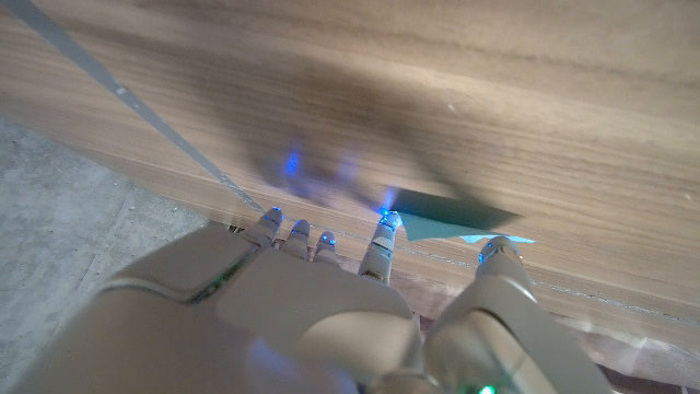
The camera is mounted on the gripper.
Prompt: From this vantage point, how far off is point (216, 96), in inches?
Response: I'd say 4.4in.

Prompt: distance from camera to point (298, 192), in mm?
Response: That's 210mm.

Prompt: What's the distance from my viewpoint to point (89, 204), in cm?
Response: Somewhere near 33.6cm.

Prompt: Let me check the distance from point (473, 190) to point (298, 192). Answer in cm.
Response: That's roughly 13.8cm.

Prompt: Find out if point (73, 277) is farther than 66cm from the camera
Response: no

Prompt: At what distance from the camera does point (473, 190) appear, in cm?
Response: 13.1cm.

